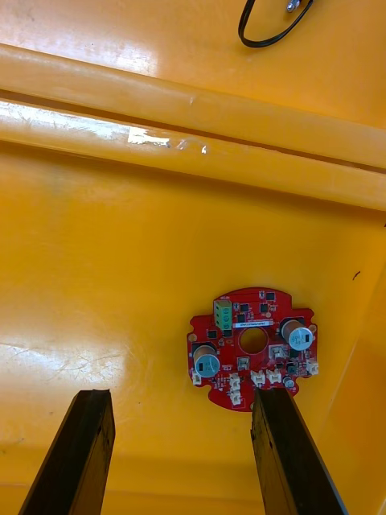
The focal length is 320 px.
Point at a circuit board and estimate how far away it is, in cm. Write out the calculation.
Pixel: (252, 347)
Endpoints: (187, 351), (316, 348)
Span in the image = √((316 − 187)² + (351 − 348)²) = 129 px
True span ≈ 9.2 cm
Distance = focal length × true span ÷ span in the image = 320 × 9.2 ÷ 129 = 22.8 cm
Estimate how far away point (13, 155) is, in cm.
18.2
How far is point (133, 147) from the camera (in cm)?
12.4
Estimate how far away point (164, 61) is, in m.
0.172
